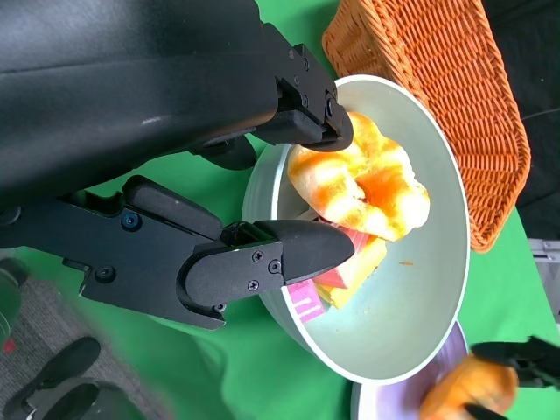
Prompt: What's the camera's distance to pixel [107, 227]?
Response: 84 mm.

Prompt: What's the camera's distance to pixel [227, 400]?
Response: 255 mm.

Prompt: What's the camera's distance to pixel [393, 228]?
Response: 233 mm.

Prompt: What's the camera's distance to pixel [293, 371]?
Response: 288 mm.

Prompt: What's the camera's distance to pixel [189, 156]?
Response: 252 mm.

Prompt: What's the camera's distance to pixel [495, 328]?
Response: 507 mm.

